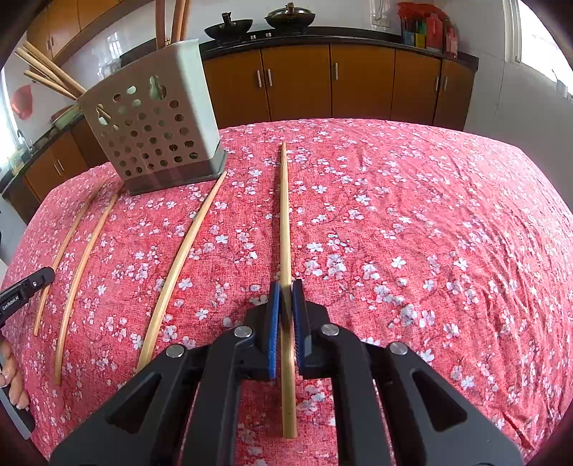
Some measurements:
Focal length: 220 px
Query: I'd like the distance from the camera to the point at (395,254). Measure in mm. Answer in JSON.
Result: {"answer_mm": 136}
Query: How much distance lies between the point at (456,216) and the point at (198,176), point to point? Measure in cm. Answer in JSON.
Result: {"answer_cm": 25}
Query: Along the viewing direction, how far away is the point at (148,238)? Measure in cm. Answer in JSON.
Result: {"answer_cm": 17}
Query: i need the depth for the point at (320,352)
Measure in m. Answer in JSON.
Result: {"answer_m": 0.07}
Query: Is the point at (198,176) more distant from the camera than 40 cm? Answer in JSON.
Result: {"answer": false}
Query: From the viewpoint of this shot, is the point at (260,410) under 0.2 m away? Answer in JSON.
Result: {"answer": true}
